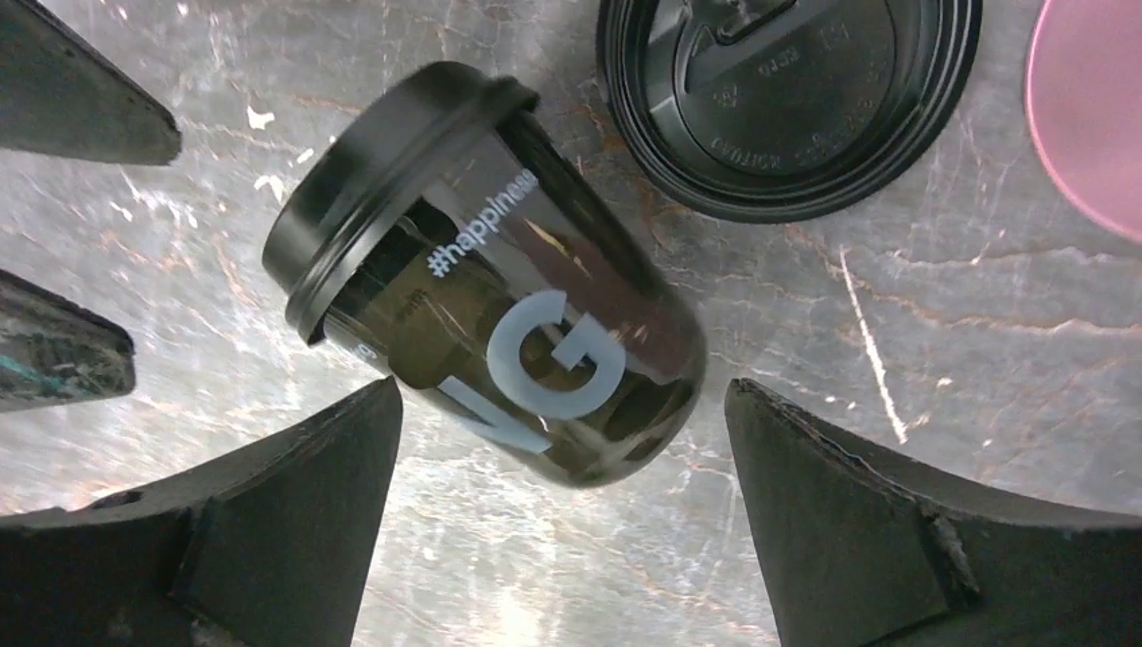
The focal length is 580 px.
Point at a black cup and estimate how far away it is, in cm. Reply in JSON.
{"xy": [454, 259], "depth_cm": 12.3}
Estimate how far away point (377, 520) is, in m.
0.132
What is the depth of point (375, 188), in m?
0.118
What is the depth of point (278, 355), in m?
0.237
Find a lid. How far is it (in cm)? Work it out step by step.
Location: (783, 100)
Endpoints: (612, 111), (951, 111)
Apparent size = 951 - 612 = 339 px
Physical size ≈ 8.7 cm
Depth = focal length · physical size / apparent size = 580 · 8.7 / 339 = 14.9 cm
